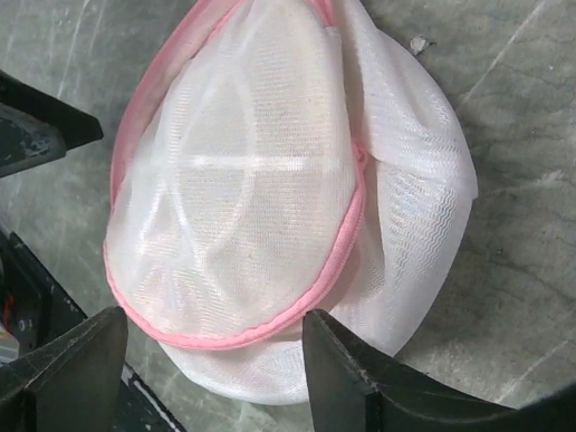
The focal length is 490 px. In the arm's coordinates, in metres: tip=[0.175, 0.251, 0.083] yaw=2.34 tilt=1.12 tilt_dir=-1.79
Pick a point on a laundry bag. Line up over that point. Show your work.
Laundry bag: pixel (295, 186)
Spot straight below the gripper: (286, 308)
Gap right in the picture ≈ 0.008 m
Gap up in the picture ≈ 0.043 m
Picture right, in the arm's axes = (cos(yaw), sin(yaw)) = (cos(2.34), sin(2.34)) = (-0.696, 0.718)
Picture up, in the arm's axes = (-sin(yaw), cos(yaw)) = (-0.718, -0.696)
Move = gap right * picture right + gap up * picture up = 0.008 * (-0.696, 0.718) + 0.043 * (-0.718, -0.696) = (-0.036, -0.024) m
Target = tip + move = (0.175, 0.251) + (-0.036, -0.024) = (0.139, 0.227) m
Distance to move = sqrt((-0.036)^2 + (-0.024)^2) = 0.043 m
Lined up already (within 0.02 m)? 0.043 >= 0.02, so no
